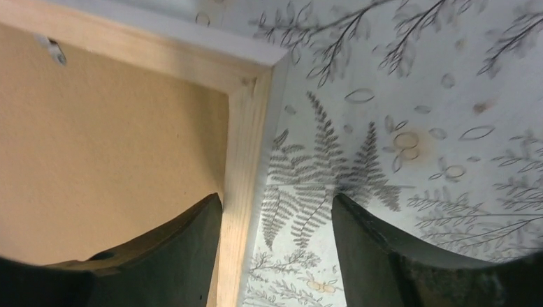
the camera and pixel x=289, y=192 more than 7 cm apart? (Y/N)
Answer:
Y
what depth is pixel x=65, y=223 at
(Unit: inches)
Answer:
roughly 9.4 in
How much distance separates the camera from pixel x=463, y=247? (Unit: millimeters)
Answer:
roughly 142 mm
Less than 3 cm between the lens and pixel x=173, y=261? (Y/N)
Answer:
N
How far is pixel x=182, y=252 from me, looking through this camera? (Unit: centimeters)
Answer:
roughly 8.9 cm
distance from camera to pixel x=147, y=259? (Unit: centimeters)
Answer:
roughly 6.9 cm
